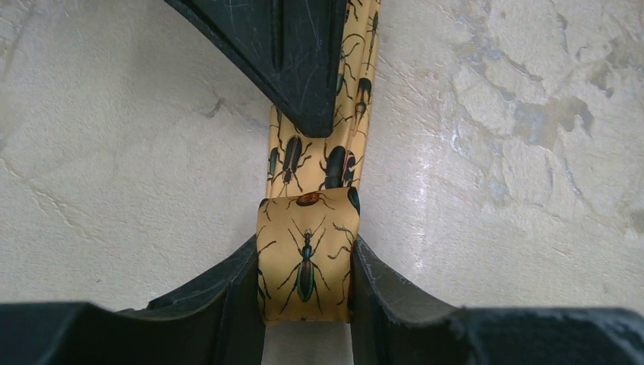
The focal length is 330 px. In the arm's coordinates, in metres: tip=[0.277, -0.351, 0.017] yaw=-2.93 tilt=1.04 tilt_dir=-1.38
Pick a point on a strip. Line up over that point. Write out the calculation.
Strip: at (309, 207)
Going straight down, the gripper lands at: (310, 237)
Error right in the picture ≈ 0.000 m
Error up in the picture ≈ 0.011 m
Picture right, in the arm's axes = (cos(yaw), sin(yaw)) = (cos(-2.93), sin(-2.93)) = (-0.978, -0.210)
Picture up, in the arm's axes = (-sin(yaw), cos(yaw)) = (0.210, -0.978)
Move = error right × picture right + error up × picture up = 0.000 × (-0.978, -0.210) + 0.011 × (0.210, -0.978) = (0.002, -0.011) m
Goal = tip + move = (0.277, -0.351) + (0.002, -0.011) = (0.279, -0.362) m
Distance to move = √(0.002² + (-0.011)²) = 0.011 m
Already lined up (within 0.02 m)? 0.011 < 0.02, so yes
